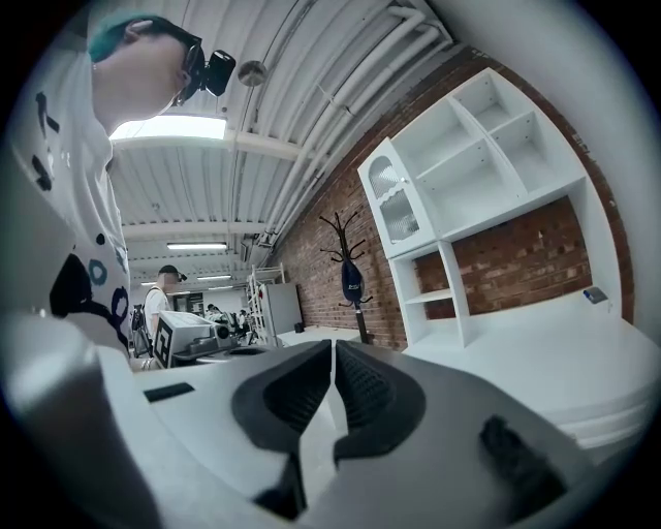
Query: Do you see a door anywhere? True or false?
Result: true
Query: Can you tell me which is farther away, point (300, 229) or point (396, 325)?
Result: point (300, 229)
